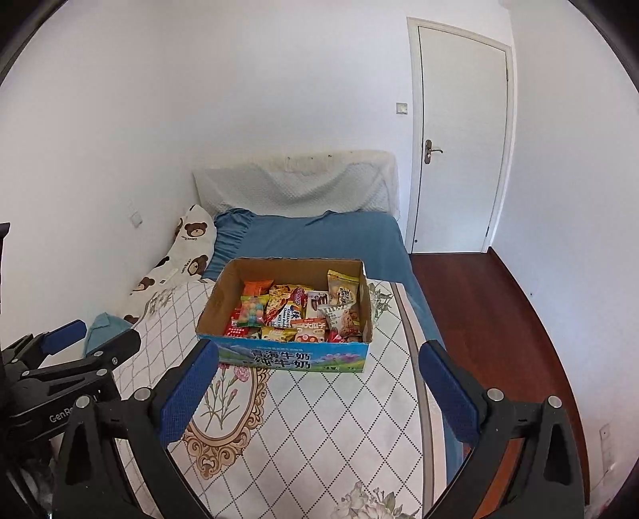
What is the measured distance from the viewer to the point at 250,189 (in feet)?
5.694

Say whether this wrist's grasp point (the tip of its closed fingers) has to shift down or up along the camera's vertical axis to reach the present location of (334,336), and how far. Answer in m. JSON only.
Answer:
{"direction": "down", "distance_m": 0.091}

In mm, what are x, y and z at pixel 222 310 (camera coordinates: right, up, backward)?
(-220, -90, -542)

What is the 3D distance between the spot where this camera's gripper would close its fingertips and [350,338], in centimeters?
39.9

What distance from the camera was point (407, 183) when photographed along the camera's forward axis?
5.612 ft

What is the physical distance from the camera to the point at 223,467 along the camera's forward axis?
1.075 ft

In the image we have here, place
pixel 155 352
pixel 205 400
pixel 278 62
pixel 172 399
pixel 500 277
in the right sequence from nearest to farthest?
pixel 172 399, pixel 205 400, pixel 155 352, pixel 278 62, pixel 500 277

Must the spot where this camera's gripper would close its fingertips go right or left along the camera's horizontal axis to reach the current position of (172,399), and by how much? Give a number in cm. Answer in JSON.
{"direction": "left", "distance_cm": 5.2}

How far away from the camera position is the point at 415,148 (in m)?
1.529

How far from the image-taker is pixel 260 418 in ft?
1.307

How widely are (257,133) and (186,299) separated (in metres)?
1.393

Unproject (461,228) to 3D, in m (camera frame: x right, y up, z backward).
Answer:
(1.294, 0.382, -1.901)

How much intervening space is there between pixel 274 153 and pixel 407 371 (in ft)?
5.462

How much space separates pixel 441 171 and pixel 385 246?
0.880 meters

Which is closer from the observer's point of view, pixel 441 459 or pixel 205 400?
pixel 441 459

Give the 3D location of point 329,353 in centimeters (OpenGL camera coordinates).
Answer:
(2.3, -14.3, -41.8)

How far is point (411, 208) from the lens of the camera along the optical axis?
1.835 m

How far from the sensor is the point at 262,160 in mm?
1624

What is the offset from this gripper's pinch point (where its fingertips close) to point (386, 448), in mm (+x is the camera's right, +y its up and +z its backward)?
(120, -272, -206)

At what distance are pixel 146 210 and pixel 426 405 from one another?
5.374 feet

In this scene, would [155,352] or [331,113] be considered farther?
[331,113]

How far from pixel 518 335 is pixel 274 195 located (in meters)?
2.072

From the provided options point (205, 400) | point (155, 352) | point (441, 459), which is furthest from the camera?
point (155, 352)

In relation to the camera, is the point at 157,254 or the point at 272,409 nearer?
the point at 272,409

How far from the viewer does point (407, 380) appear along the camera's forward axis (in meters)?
0.422

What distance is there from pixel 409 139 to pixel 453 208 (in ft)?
2.298

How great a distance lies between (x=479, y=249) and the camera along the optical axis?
2015 mm
